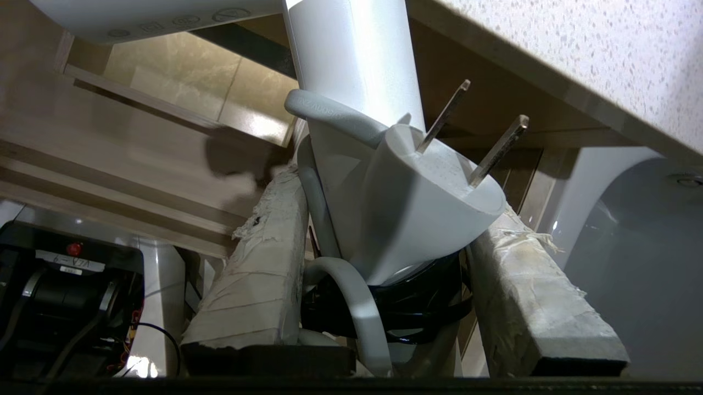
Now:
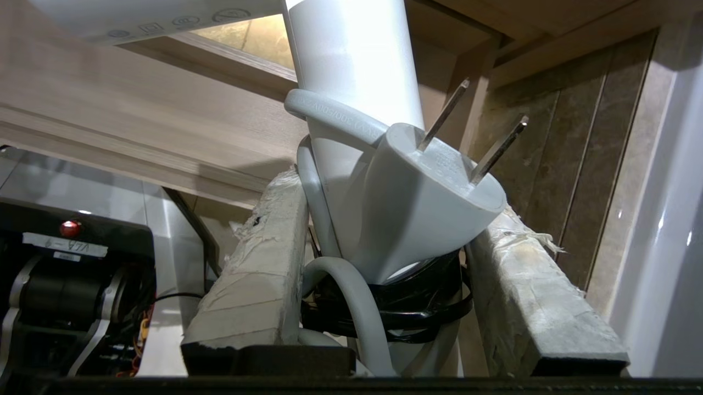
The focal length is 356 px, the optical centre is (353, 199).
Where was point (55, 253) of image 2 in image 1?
[61, 267]
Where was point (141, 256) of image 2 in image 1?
[132, 273]
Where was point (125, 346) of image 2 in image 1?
[115, 340]
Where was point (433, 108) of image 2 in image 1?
hidden
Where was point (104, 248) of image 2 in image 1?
[102, 265]
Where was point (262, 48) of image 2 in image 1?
[249, 92]
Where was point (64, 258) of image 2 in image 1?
[68, 271]
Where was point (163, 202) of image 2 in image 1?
hidden
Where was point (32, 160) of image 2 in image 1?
[47, 192]
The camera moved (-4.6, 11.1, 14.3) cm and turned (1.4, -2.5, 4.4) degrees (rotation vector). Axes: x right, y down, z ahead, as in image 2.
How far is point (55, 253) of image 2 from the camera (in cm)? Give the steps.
Match in image 1: (61, 267)
Lens distortion: small
Without the rotation = (61, 267) rotated by (-1.4, 2.5, -4.4) degrees = (91, 295)
Shift in y = 295 - 253 = 42 px
Pixels from centre = 295 - 199 = 96 px
Depth = (focal length * move down - pixels from centre * move ahead) / shift = (356 * 11.1 - 96 * 14.3) / 42 = (3951.6 - 1372.8) / 42 = 2578.8 / 42 = 61.4 cm
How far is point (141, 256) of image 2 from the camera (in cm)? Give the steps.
Match in image 1: (132, 273)
Lens distortion: small
Without the rotation = (132, 273) rotated by (-1.4, 2.5, -4.4) degrees = (158, 296)
Shift in y = 296 - 256 = 40 px
Pixels from centre = 296 - 199 = 97 px
Depth = (focal length * move down - pixels from centre * move ahead) / shift = (356 * 11.1 - 97 * 14.3) / 40 = (3951.6 - 1387.1) / 40 = 2564.5 / 40 = 64.1 cm
